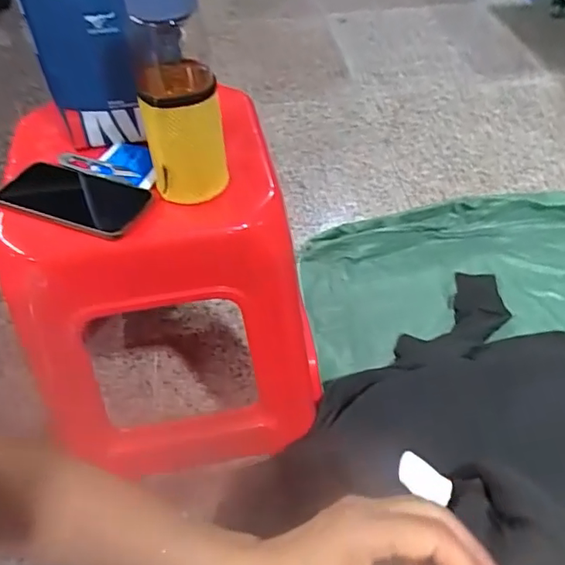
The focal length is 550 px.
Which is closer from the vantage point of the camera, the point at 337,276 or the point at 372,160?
the point at 337,276

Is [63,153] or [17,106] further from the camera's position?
[17,106]

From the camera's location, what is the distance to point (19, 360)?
1.022 meters

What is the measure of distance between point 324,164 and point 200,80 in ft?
2.845

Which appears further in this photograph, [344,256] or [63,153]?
[344,256]

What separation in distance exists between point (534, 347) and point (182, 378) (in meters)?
0.633

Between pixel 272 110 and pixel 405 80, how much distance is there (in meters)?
0.425

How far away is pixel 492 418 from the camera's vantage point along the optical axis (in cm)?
86.3

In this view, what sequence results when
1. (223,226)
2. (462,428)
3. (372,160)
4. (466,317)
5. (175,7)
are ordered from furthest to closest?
(372,160) > (466,317) > (462,428) > (223,226) > (175,7)

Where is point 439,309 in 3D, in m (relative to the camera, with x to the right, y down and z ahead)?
(0.305, 0.054, 1.065)

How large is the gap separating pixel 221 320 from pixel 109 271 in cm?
51.2

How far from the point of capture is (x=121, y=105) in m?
0.576

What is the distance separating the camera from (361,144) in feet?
4.609

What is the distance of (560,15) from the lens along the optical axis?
5.748ft

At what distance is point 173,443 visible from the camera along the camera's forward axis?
0.755 metres

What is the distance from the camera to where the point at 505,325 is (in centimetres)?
103.3

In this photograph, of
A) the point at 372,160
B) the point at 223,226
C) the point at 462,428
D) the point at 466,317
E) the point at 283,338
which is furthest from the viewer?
the point at 372,160

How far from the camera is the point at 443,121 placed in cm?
149.2

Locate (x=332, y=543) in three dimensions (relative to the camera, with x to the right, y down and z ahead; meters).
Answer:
(0.027, 0.141, 0.296)

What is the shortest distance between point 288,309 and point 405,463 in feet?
0.725

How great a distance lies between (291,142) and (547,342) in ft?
2.635

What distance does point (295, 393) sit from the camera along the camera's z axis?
0.724 meters

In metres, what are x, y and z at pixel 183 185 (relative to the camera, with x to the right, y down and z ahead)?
(-0.099, -0.098, 0.551)
